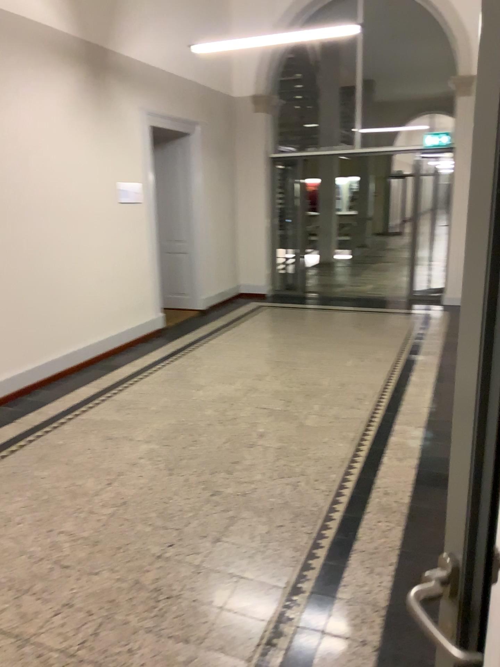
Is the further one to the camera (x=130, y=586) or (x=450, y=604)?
(x=130, y=586)

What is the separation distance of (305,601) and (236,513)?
0.70 metres

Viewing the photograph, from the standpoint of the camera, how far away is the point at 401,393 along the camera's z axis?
14.4ft

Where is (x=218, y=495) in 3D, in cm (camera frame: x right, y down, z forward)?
(-16, 91, 298)

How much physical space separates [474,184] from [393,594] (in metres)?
2.00

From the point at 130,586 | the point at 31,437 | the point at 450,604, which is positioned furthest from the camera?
the point at 31,437

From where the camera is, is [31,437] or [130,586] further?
[31,437]

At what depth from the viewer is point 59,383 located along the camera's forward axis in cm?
477

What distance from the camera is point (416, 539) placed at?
8.32 feet

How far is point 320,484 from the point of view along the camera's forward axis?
3.08 meters

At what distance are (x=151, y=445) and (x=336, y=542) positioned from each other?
1.47 m

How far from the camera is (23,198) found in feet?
14.9

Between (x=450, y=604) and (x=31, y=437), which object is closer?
(x=450, y=604)

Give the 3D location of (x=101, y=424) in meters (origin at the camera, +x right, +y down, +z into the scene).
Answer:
(-1.05, 0.70, 3.92)

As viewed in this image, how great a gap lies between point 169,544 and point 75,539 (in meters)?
0.46

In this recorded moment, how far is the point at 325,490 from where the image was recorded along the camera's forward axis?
3025mm

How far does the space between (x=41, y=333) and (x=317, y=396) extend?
2477mm

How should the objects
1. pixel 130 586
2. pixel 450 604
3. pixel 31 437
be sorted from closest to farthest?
pixel 450 604 < pixel 130 586 < pixel 31 437

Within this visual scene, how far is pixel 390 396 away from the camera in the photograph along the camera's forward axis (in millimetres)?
4340

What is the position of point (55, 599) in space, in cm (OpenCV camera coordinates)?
(-79, 110, 223)

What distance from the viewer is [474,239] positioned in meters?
0.67

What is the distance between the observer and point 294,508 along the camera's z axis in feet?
9.36

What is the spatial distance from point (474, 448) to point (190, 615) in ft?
5.86
